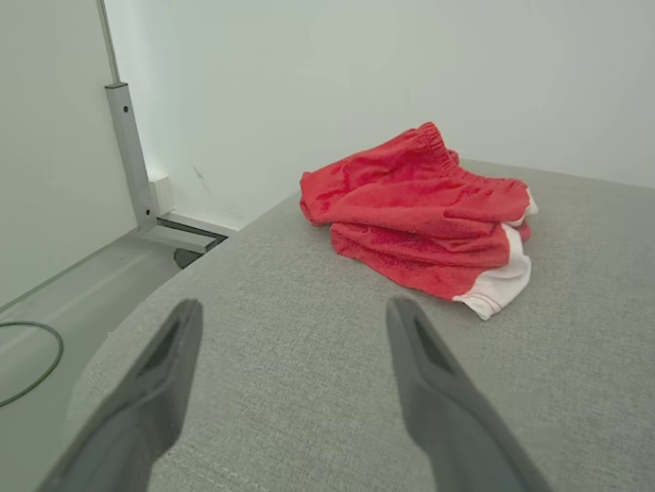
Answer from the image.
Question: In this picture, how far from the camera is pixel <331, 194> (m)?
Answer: It's about 0.408 m away.

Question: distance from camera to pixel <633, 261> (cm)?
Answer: 34.1 cm from the camera.

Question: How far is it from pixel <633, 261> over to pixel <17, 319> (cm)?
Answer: 94.5 cm or so.

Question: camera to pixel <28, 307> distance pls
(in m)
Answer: 0.828 m.

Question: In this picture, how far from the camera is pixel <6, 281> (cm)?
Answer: I'd estimate 73.3 cm.

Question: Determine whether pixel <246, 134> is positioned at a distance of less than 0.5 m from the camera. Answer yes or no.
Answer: No.

